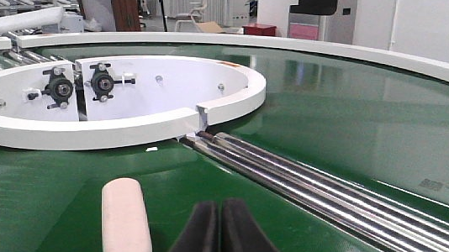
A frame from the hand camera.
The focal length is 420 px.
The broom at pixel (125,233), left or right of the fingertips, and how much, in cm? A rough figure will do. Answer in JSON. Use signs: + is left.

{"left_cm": 7}

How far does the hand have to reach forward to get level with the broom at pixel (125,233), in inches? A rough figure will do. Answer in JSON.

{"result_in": 7}

